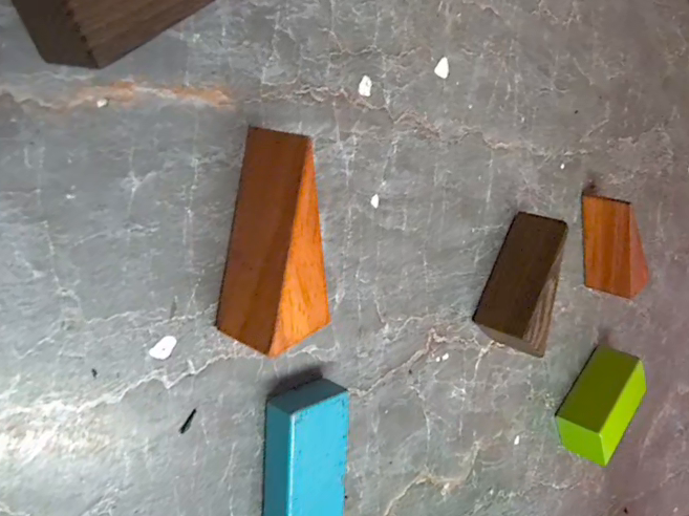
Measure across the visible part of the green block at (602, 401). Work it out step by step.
Actual span ≈ 6.7 cm
Edges: (574, 452), (628, 355)
Span in the image = √((628 - 574)² + (452 - 355)²) = 111 px
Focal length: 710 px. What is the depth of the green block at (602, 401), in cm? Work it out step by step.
Depth = focal length × actual span / span in the image = 710 × 6.7 / 111 = 42.9 cm
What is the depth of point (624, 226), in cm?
40.6
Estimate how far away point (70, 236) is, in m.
0.20
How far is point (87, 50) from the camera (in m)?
0.16
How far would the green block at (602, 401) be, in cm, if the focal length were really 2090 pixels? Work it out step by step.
Depth = focal length × actual span / span in the image = 2090 × 6.7 / 111 = 126.2 cm
